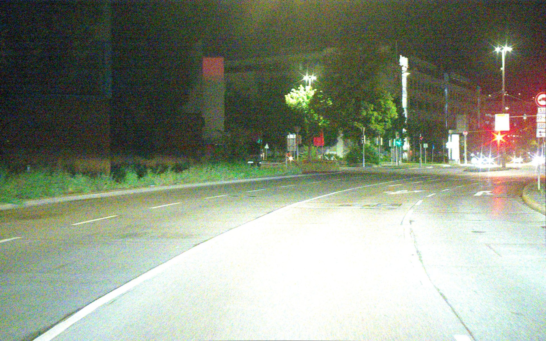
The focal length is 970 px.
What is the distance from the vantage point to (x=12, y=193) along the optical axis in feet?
85.6

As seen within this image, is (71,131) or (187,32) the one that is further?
(187,32)

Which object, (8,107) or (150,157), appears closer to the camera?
(8,107)

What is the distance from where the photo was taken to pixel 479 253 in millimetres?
15343

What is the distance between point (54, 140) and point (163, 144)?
12065 mm

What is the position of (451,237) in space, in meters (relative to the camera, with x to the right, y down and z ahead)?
(3.41, 1.32, 18.39)

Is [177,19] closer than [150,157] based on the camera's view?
Yes

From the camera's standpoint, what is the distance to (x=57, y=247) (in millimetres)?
15318

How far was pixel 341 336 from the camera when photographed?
8.26m

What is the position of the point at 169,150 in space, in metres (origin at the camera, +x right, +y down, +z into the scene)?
(-6.45, -1.03, 62.02)

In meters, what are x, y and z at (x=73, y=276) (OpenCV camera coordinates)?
(-2.39, 1.31, 11.80)

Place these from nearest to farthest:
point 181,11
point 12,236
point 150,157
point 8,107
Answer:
point 12,236, point 8,107, point 181,11, point 150,157

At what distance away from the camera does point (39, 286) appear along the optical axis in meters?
10.9

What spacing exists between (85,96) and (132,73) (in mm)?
8151

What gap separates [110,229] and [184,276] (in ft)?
23.3

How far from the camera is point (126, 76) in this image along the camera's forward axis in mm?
55884

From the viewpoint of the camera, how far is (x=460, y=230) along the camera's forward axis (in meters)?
19.9

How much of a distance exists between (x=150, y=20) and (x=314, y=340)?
5039cm

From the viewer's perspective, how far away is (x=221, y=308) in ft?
31.5

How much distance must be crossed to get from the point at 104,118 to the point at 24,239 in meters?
33.1

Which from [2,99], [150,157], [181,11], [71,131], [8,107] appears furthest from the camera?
[150,157]

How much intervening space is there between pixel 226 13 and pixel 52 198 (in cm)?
3428

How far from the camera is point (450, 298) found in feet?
34.1
